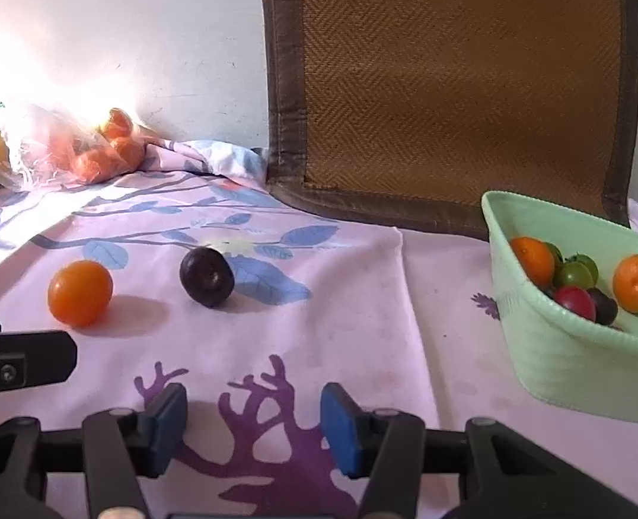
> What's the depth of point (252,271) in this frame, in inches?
Approximately 10 in.
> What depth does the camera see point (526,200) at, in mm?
About 286 mm from the camera.
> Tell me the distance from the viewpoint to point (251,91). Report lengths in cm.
It's about 41 cm away.
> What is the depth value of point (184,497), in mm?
122 mm from the camera.
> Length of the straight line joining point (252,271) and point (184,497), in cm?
Roughly 15 cm.
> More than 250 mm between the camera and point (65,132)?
Yes
